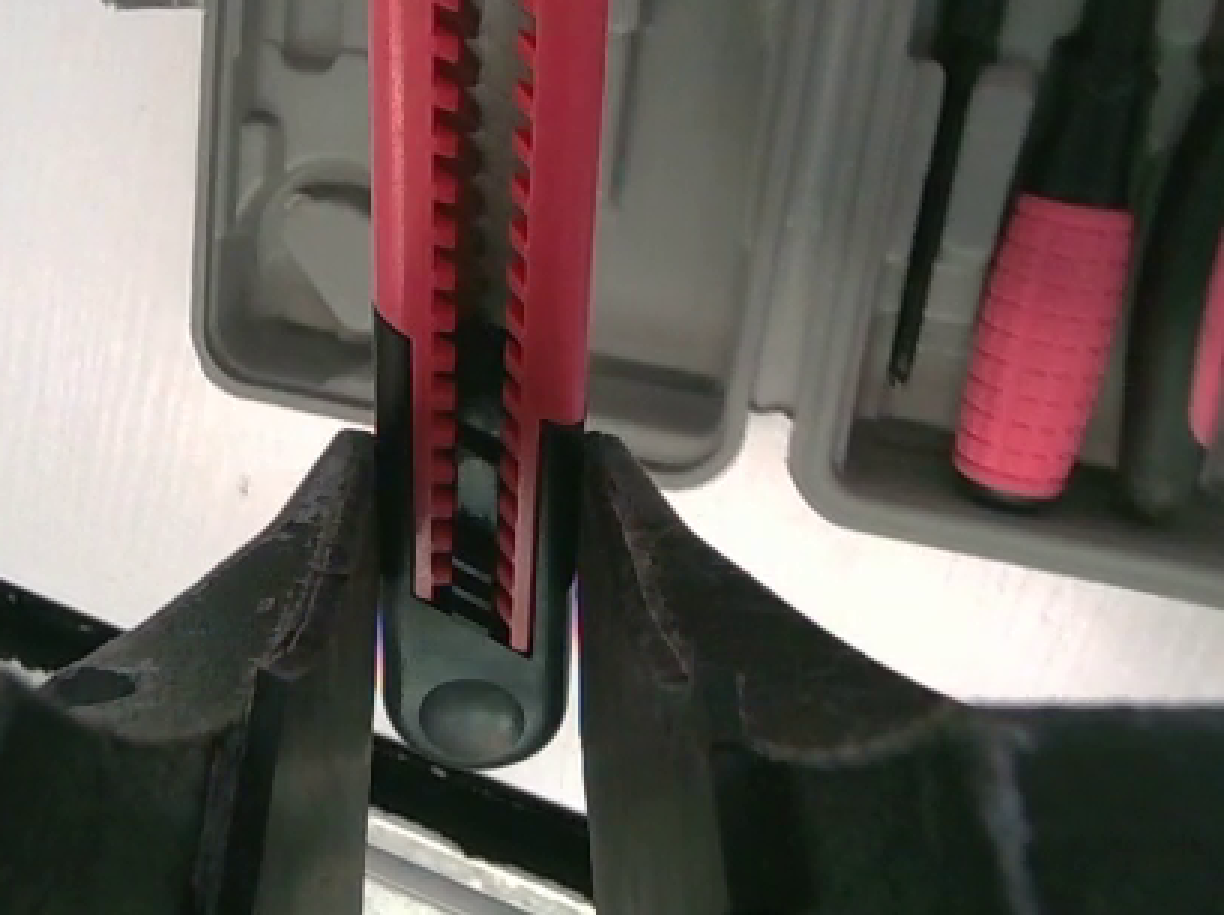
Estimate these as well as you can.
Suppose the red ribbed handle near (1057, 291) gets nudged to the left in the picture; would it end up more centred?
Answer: Yes.
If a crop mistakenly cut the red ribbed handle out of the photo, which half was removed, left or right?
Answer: Right.
